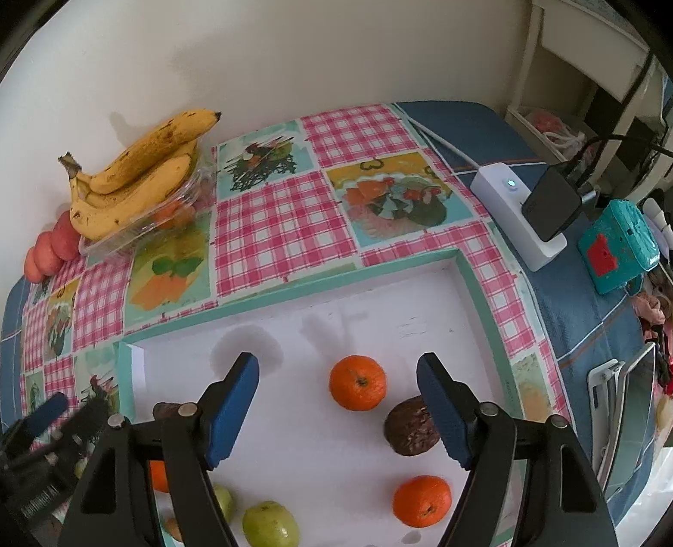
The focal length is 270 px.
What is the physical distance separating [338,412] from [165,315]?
0.568ft

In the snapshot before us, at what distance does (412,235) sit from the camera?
21.5cm

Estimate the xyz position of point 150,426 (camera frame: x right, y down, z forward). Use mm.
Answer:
(-61, 49, 59)

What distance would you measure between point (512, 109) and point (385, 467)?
0.554 m

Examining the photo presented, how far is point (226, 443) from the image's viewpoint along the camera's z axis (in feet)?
0.215

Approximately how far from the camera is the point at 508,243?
21.7 cm

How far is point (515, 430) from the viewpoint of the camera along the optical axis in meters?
0.053

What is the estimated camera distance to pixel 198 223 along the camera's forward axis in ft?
0.833

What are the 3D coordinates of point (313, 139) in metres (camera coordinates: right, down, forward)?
(-0.028, -0.167, 0.299)

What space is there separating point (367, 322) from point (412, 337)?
0.034 metres

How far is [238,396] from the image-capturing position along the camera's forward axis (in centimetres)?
8.1

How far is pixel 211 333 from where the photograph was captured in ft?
0.634

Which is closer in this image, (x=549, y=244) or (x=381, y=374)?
(x=381, y=374)

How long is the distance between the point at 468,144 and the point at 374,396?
318 mm

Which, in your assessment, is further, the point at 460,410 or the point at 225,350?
the point at 225,350

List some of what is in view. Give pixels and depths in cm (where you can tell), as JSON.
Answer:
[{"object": "dark wrinkled fruit", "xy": [411, 431], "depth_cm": 12.7}, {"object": "orange", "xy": [358, 389], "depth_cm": 14.4}, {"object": "green fruit", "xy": [271, 526]}, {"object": "white tray", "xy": [471, 276], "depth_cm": 17.1}]

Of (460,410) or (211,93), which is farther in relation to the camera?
(211,93)

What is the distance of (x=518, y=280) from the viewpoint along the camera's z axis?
192mm
